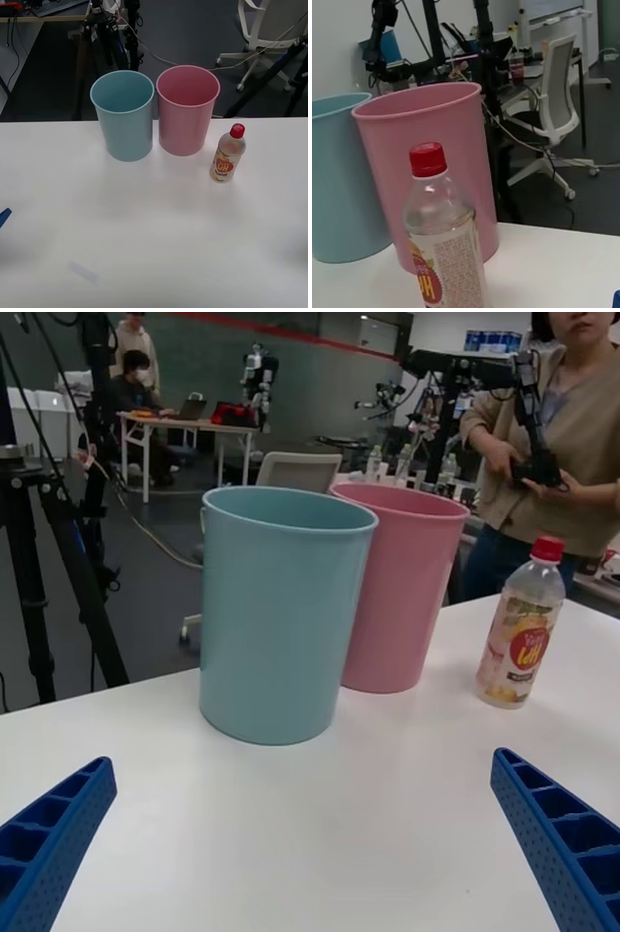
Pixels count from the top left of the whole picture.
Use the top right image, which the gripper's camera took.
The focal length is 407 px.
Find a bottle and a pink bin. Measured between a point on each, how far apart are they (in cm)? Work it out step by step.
Bottle: pixel (447, 255), depth ≈ 36.1 cm
Pink bin: pixel (456, 138), depth ≈ 45.8 cm
Difference across the image ≈ 11.8 cm
Depth difference = 45.8 - 36.1 = 9.7 cm
Straight-line distance = sqrt(difference across the image^2 + depth difference^2) = sqrt(11.8^2 + 9.7^2) = 15.3 cm
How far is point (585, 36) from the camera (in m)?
4.848
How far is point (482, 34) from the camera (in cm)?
96.7
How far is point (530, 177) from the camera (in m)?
2.806
